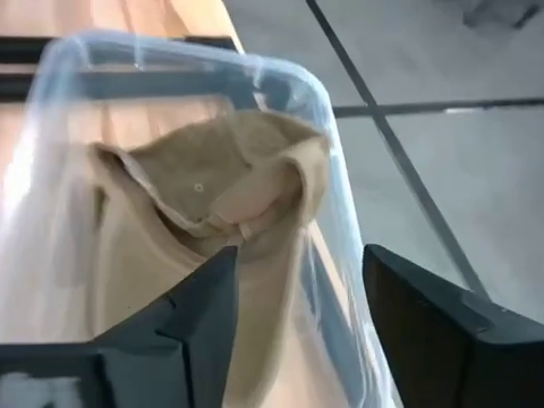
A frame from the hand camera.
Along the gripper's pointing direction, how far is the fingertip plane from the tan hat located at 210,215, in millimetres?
approx. 156 millimetres

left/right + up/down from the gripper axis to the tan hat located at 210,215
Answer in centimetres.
left: 5.8 centimetres, down: 4.7 centimetres

